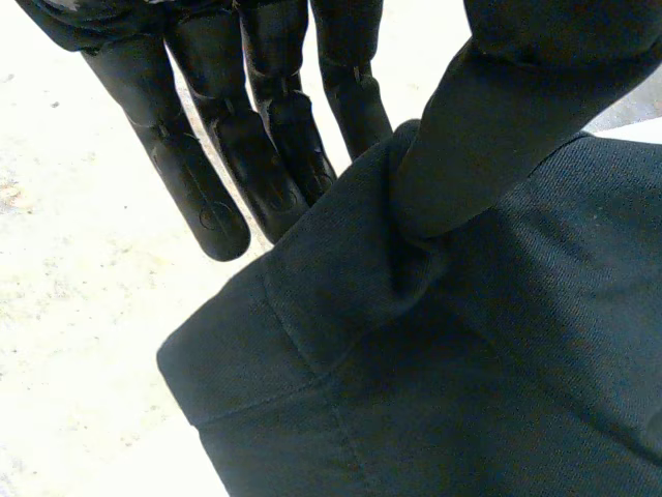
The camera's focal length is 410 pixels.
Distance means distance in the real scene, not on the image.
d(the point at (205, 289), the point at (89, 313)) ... 172 millimetres.
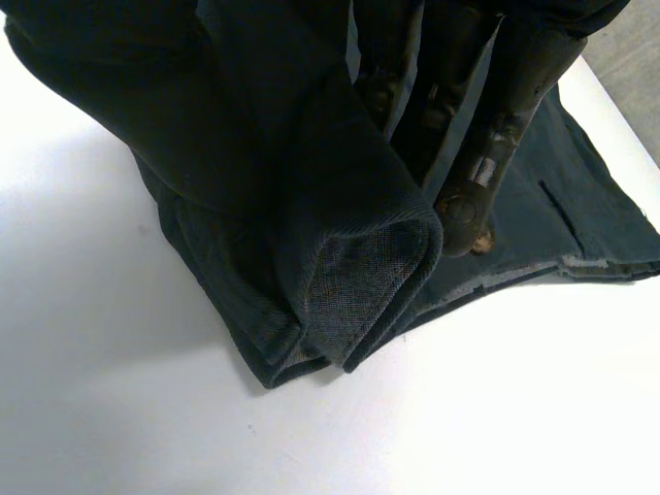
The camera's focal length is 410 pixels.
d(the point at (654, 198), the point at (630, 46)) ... 257 millimetres.
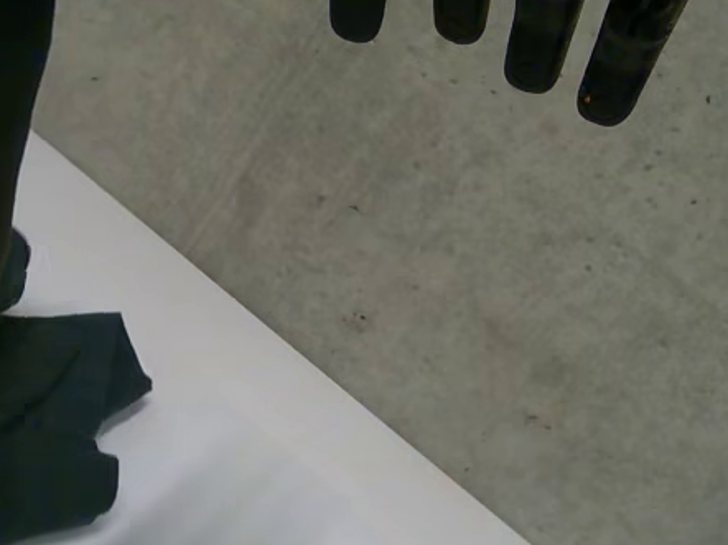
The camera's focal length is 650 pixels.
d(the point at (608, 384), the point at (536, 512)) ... 158 millimetres.
